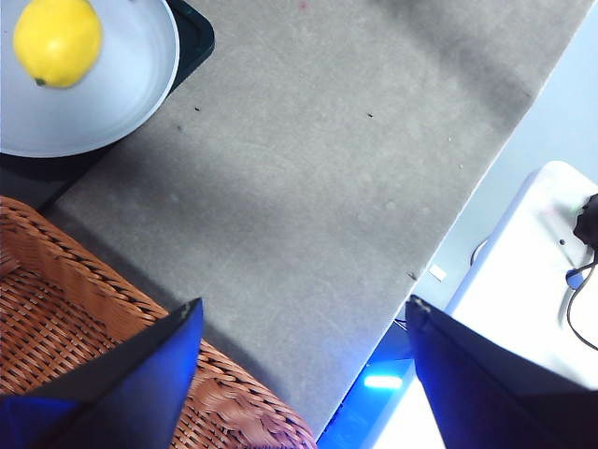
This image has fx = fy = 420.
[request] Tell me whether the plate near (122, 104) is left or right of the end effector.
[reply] Horizontally, the plate near (122, 104) is offset from the gripper to the left.
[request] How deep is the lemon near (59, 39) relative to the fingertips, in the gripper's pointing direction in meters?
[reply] Projected onto the approach axis, the distance from the fingertips to the lemon near (59, 39) comes to 0.242 m.
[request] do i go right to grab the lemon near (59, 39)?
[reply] no
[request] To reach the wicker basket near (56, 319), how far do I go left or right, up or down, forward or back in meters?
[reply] I can touch the wicker basket near (56, 319) with my fingertips by moving 0.185 m to the left, 0.105 m down and 0.158 m forward.
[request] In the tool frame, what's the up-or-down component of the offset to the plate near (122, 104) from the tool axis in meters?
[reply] According to the wrist camera, the plate near (122, 104) sits relative to the claw's center line at 0.040 m up.
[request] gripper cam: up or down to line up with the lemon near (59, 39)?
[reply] To point straight at the lemon near (59, 39), the robot's hand shifts in its camera picture up.
